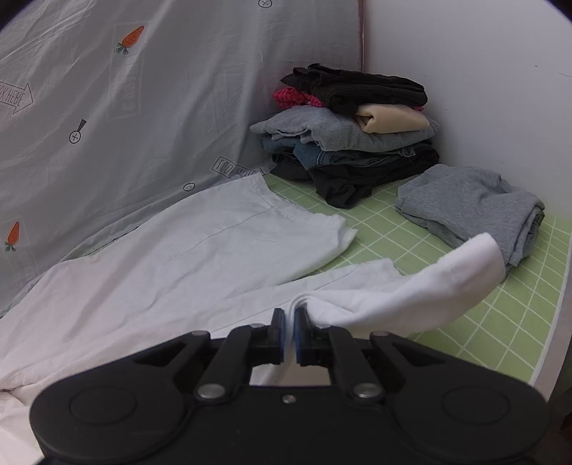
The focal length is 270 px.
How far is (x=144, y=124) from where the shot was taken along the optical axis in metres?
0.45

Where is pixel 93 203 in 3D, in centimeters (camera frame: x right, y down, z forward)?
(-43.5, -9.6, 46.3)

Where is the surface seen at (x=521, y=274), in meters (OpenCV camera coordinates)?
(0.327, 0.039, 0.276)

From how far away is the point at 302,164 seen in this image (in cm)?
45.9

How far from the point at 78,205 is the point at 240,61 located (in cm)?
46.5

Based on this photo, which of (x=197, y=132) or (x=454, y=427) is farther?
(x=197, y=132)

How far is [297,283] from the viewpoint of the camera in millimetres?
306

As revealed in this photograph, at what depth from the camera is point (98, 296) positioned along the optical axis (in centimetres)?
33.9

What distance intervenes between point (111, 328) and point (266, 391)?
34.9 cm

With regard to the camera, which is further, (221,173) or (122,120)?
(221,173)

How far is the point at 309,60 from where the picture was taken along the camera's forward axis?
0.51m

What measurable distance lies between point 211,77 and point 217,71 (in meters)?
0.02

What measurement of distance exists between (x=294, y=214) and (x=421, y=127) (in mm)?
308

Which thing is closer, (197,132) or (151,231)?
(151,231)

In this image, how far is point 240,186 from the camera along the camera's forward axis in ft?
1.70

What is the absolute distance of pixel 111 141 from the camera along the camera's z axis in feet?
1.40

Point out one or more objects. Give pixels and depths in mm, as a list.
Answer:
- green mat (501,322): 233 mm
- folded grey garment (472,211): 340 mm

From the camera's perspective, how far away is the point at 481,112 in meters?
0.40
